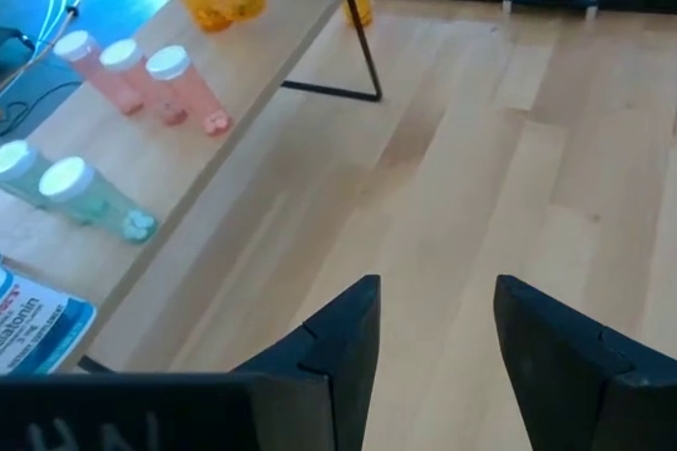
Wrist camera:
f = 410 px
Operator: In the camera image, which side of the white cap located at <168, 62>, left or right, is the one nearer the gripper?
Robot: right
Operator: Suppose the picture is rotated 360 degrees. Which side of the gripper would the white cap located at <168, 62> then be on, right or left?
Robot: left
